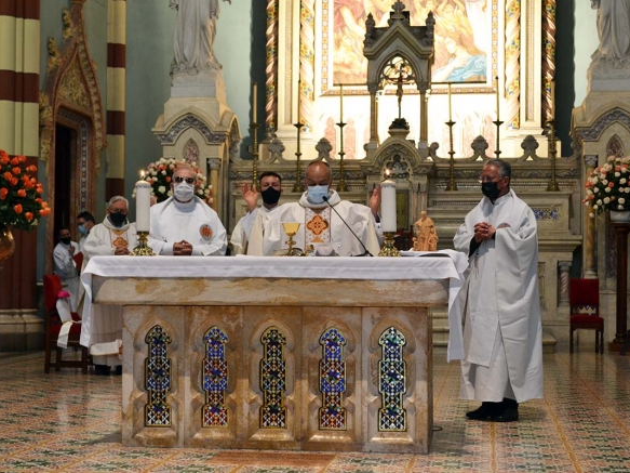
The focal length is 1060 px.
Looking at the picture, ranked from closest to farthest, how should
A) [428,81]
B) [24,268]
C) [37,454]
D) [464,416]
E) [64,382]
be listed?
1. [37,454]
2. [464,416]
3. [64,382]
4. [24,268]
5. [428,81]

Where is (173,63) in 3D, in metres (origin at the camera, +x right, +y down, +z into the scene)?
(-1.93, -2.36, 14.52)

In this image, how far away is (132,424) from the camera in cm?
626

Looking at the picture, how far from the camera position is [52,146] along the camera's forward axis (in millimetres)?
13314

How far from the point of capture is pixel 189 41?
560 inches

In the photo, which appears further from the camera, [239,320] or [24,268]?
[24,268]

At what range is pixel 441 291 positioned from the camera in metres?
6.01

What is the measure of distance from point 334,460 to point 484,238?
88.7 inches

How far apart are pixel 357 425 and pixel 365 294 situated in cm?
77

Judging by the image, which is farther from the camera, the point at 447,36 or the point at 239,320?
the point at 447,36

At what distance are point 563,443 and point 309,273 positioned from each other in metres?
1.92

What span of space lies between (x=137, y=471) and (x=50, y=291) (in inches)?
212

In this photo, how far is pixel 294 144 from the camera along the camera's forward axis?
1695cm

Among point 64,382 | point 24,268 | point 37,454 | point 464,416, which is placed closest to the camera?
point 37,454

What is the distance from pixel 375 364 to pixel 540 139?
10.9m

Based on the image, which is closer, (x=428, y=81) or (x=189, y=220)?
(x=189, y=220)

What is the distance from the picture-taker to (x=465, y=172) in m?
14.2

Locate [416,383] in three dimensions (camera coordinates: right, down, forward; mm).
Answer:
(580, 840, 6091)

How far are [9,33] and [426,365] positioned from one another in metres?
8.27

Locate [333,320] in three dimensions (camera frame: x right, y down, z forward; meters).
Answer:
(0.11, 0.49, 6.19)

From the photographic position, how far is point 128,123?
52.3 ft

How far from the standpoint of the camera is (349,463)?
18.9 feet

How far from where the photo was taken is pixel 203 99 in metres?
14.2
